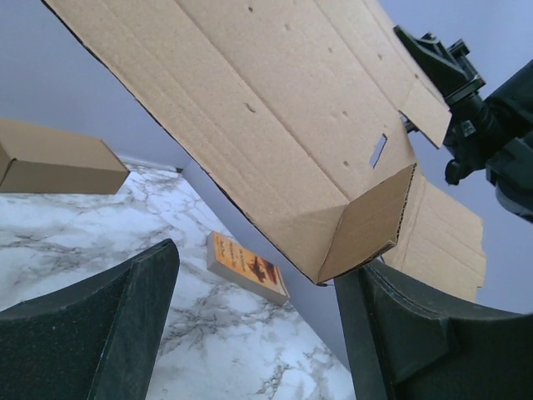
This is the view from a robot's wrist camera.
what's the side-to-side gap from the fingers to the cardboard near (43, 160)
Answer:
28.5 centimeters left, roughly.
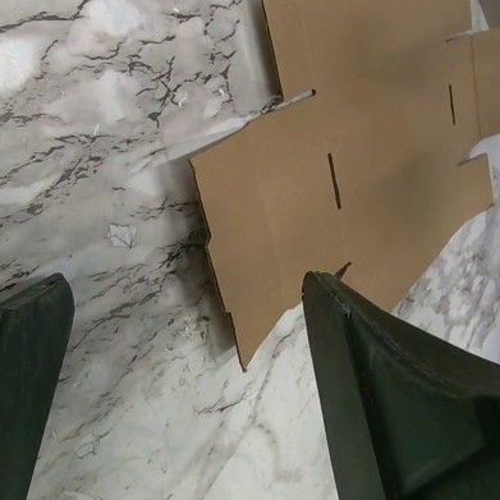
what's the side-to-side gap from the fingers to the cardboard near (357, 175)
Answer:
8.9 centimeters right, roughly.
